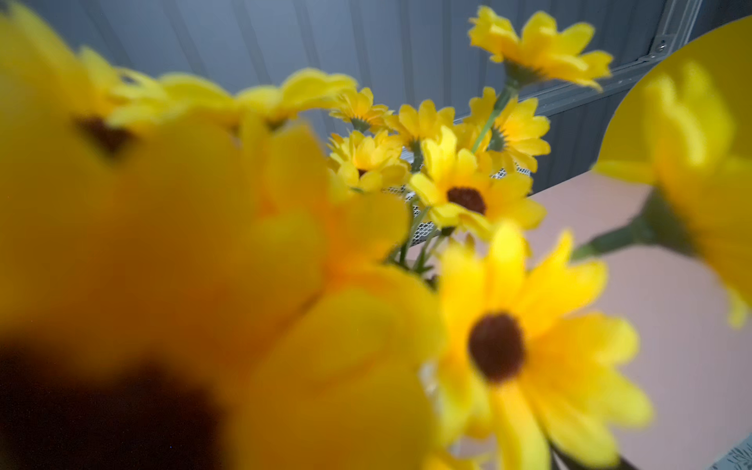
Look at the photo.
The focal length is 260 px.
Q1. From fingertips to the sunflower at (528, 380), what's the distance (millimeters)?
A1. 49 millimeters

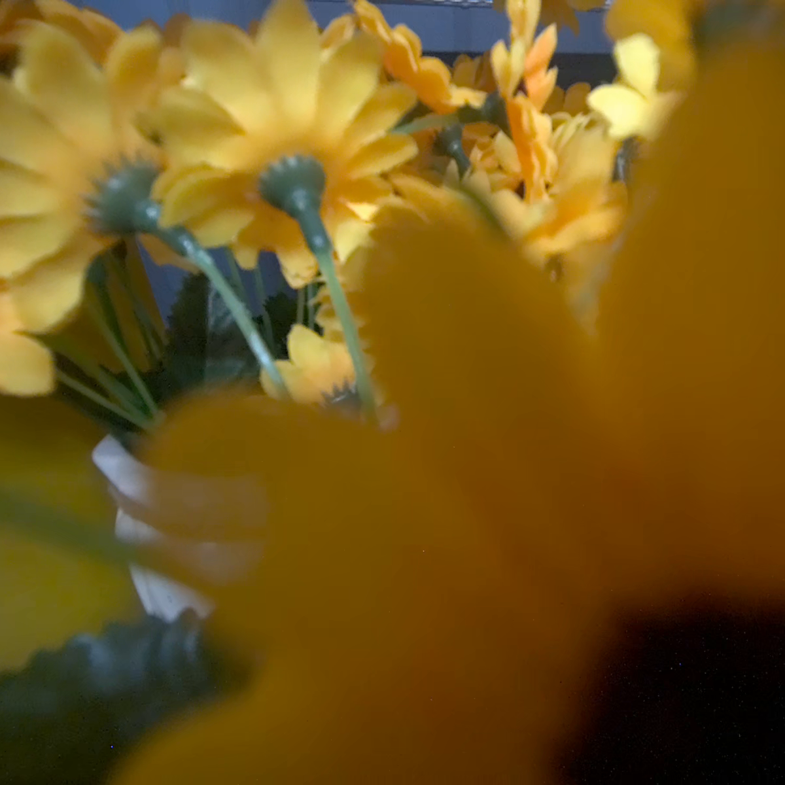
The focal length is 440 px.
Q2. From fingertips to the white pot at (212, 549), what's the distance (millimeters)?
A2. 53 millimeters

